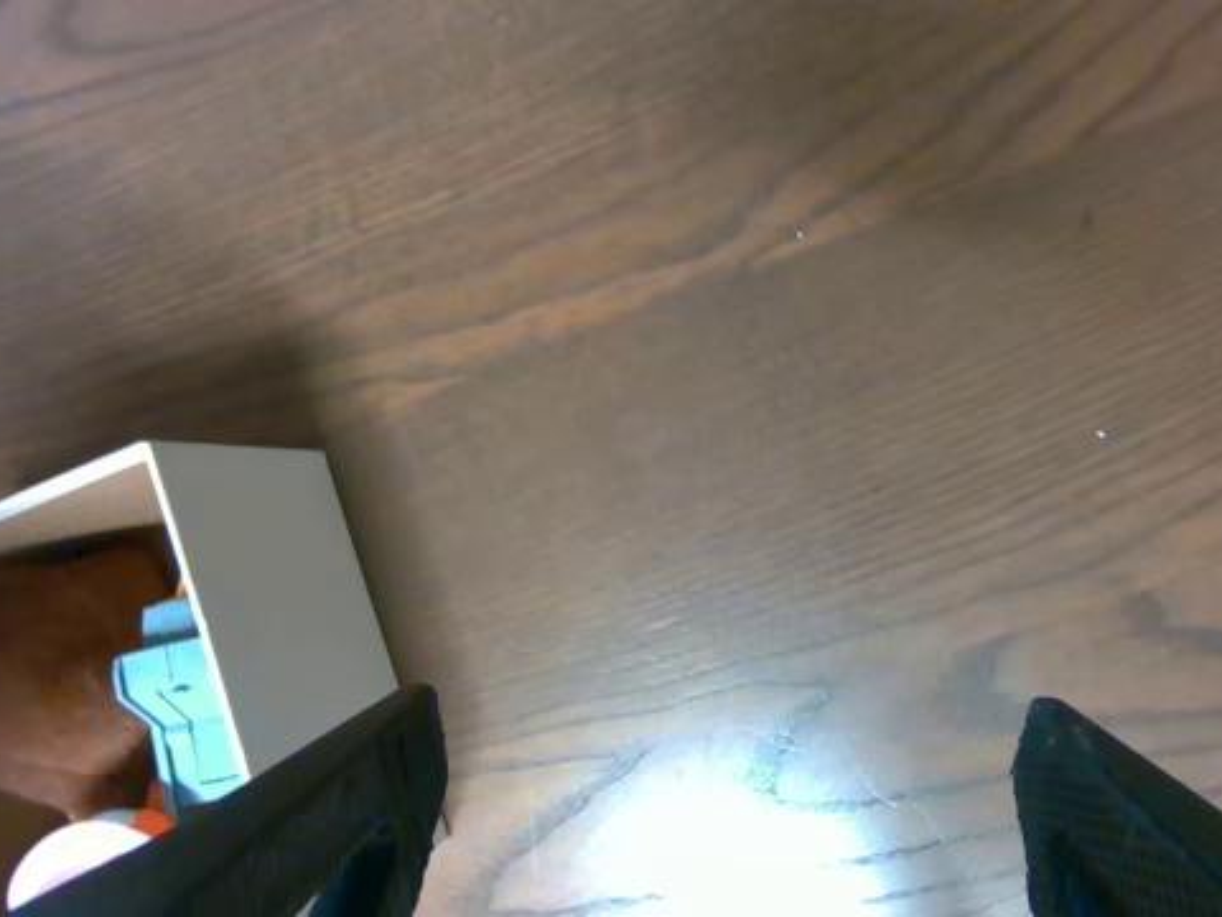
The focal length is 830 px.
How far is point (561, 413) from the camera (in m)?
0.37
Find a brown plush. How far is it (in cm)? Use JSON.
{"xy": [29, 724], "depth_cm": 30.7}
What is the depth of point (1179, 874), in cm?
6.2
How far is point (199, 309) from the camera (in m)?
0.40
